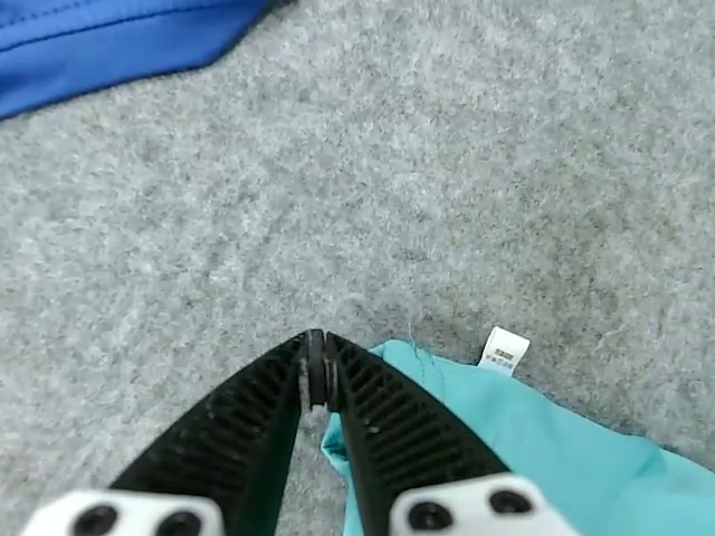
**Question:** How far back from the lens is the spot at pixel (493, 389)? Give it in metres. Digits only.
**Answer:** 0.158

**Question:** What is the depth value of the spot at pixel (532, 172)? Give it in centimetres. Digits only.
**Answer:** 17.4

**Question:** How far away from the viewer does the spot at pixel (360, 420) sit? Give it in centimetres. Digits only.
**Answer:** 9.8

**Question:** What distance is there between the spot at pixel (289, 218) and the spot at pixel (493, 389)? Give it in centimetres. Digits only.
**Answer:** 8.3

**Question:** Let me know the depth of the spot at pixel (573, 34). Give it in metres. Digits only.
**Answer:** 0.176

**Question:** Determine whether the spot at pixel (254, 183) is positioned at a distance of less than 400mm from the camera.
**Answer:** yes

